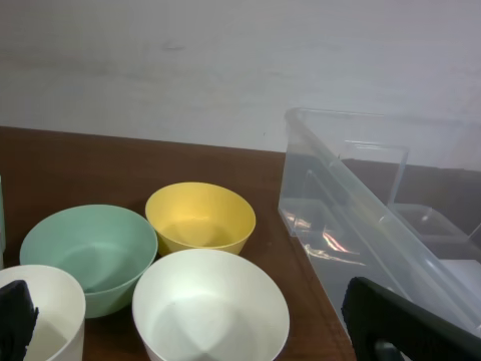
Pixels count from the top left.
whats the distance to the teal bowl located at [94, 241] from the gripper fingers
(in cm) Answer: 27.4
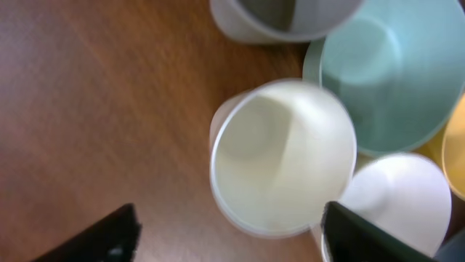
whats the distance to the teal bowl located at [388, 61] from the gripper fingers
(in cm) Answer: 19.8
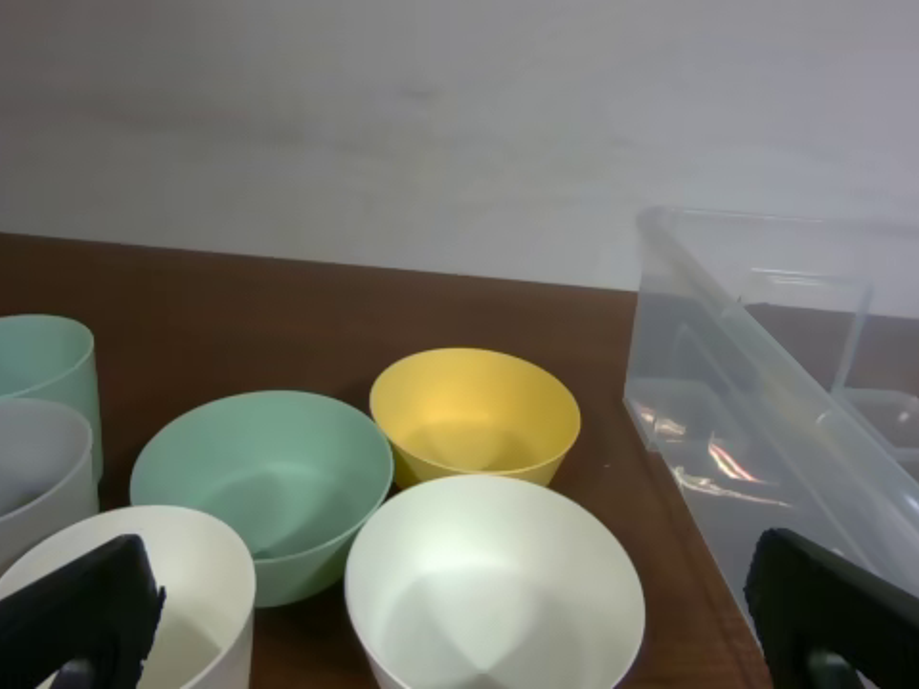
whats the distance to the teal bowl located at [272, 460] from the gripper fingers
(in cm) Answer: 27.5
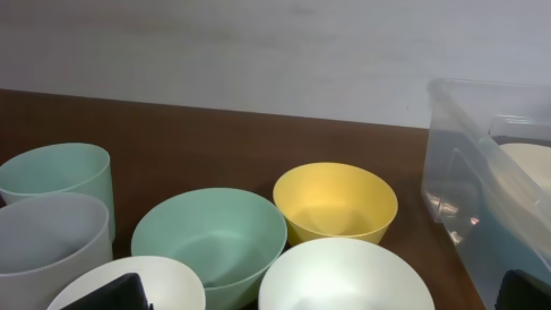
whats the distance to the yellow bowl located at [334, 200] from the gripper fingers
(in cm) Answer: 31.4
